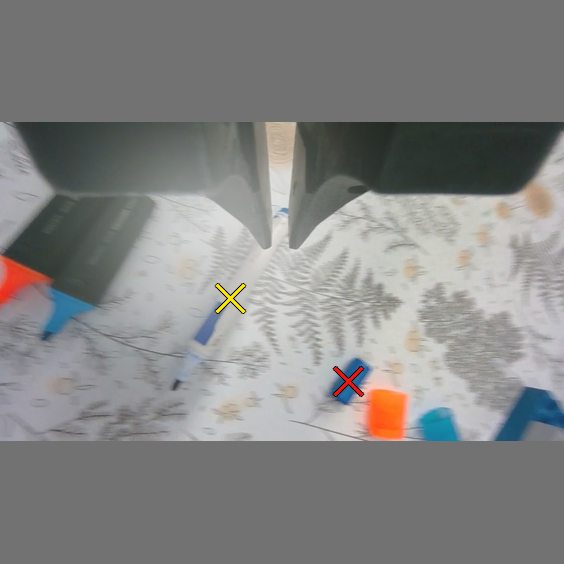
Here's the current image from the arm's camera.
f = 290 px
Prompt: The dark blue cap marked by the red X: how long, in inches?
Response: ~1.3 inches

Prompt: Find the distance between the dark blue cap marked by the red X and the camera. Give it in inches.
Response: ~7.8 inches

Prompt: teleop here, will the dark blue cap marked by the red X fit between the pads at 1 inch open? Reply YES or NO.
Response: YES

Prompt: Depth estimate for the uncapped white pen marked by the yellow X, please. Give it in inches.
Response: ~7.6 inches

